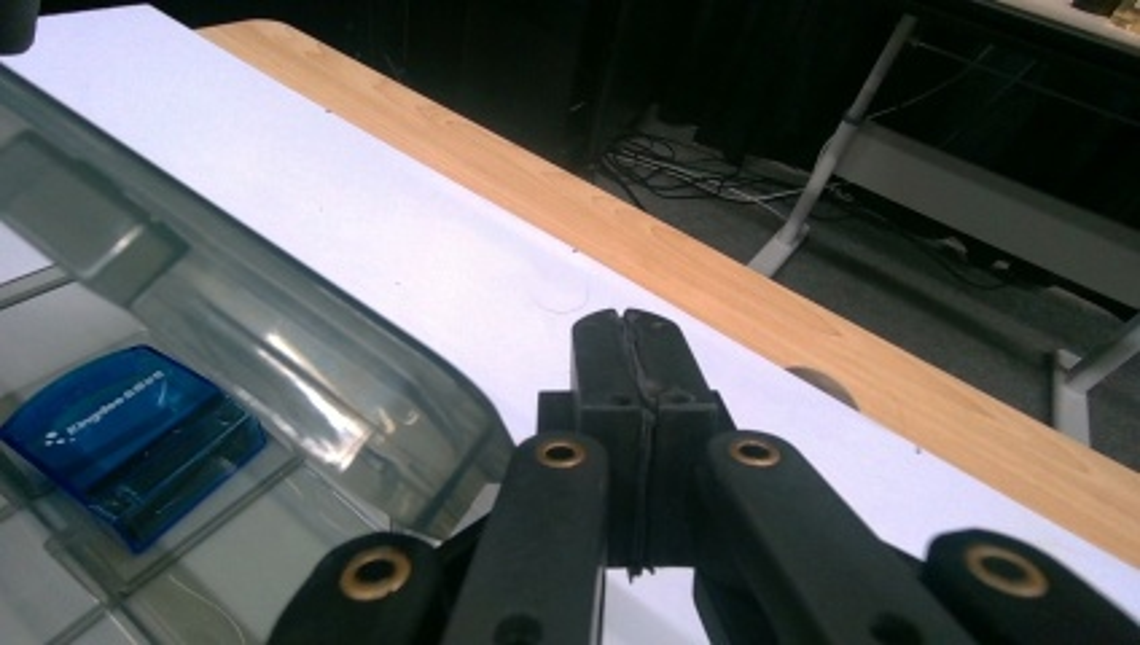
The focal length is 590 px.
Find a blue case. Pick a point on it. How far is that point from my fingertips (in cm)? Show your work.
Where the fingertips would meet: at (614, 356), depth ≈ 11.2 cm
Blue case: at (133, 431), depth ≈ 18.3 cm
Forward = object depth - fingertip depth = 18.3 - 11.2 = 7.1 cm
Right of the fingertips ≈ -14.6 cm
Down from the fingertips ≈ 2.8 cm
Total distance = √(forward² + right² + down²) = √(7.1² + (-14.6)² + 2.8²) = 16.5 cm
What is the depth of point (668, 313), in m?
0.308
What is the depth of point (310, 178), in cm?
33.3
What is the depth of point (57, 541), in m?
0.175
